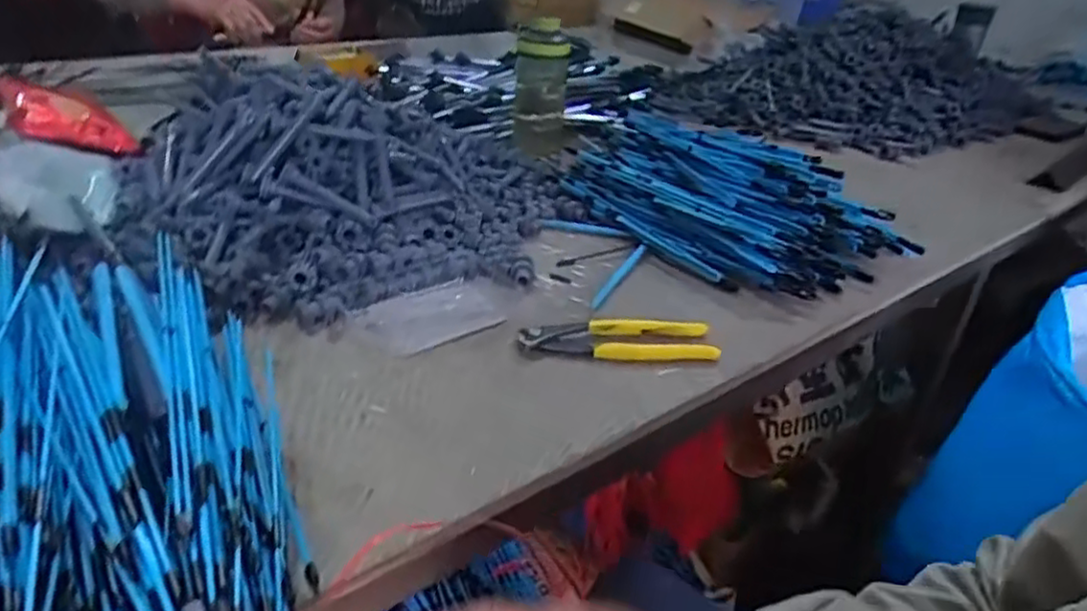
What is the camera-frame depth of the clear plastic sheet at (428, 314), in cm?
60.3
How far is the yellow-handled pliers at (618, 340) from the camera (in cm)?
58.8
